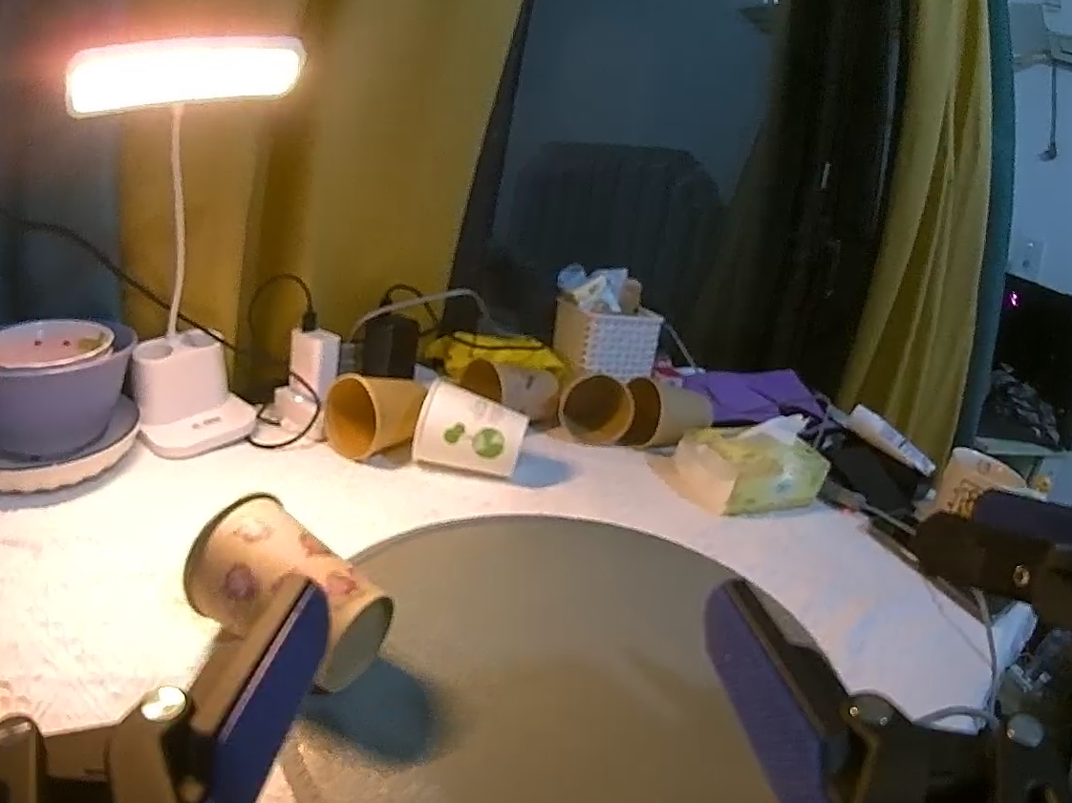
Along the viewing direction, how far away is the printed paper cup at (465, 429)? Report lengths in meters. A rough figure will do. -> 0.46 meters
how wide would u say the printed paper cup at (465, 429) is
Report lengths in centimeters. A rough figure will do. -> 8 centimeters
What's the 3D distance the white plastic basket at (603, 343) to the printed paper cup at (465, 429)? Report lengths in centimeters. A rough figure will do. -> 24 centimeters
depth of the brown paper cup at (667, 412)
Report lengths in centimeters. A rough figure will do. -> 55 centimeters
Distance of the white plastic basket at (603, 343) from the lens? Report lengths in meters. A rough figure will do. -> 0.63 meters
